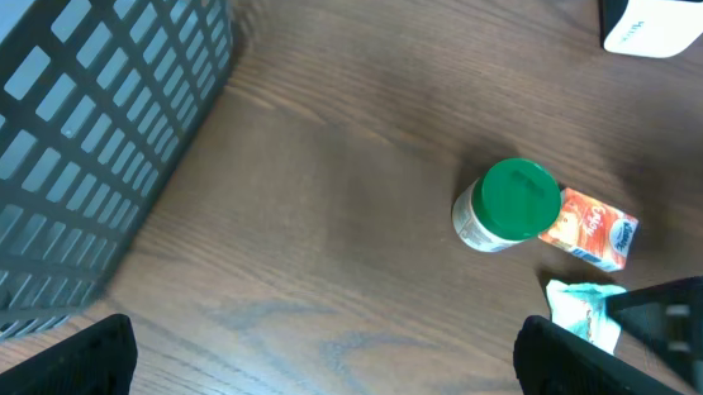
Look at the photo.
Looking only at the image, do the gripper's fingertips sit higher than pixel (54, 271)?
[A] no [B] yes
[A] no
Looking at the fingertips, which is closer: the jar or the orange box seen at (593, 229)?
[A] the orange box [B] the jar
[B] the jar
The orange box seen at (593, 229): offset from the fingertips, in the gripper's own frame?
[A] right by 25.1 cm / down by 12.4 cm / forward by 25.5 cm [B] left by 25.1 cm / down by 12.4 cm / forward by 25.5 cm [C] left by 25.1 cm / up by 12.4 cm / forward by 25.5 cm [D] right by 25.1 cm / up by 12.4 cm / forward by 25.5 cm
[A] right by 25.1 cm / down by 12.4 cm / forward by 25.5 cm
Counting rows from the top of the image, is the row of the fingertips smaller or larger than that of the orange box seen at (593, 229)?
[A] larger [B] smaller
[A] larger
